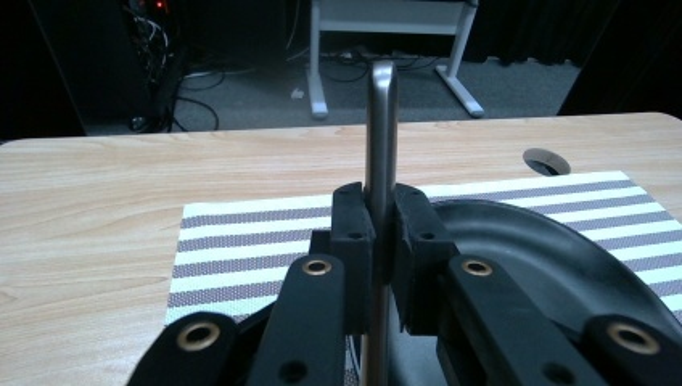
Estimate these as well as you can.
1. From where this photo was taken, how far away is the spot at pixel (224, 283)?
Maybe 9.7 in.
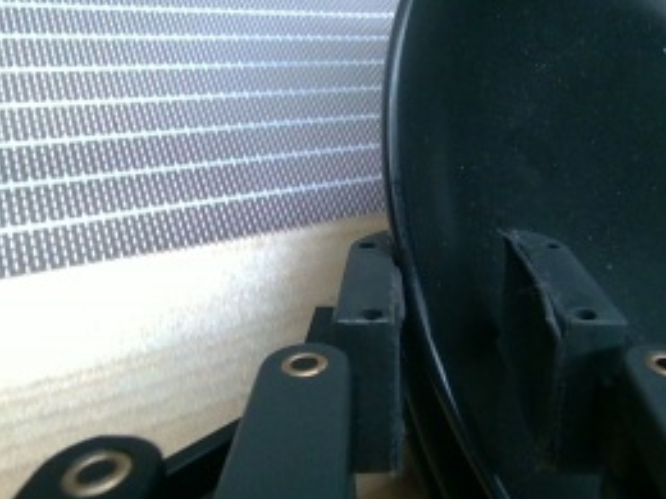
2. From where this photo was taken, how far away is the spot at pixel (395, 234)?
Maybe 3.7 in.
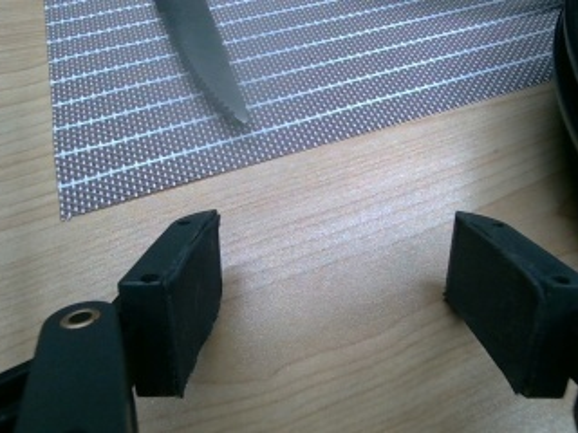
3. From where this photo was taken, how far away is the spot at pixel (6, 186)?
Maybe 4.9 in.
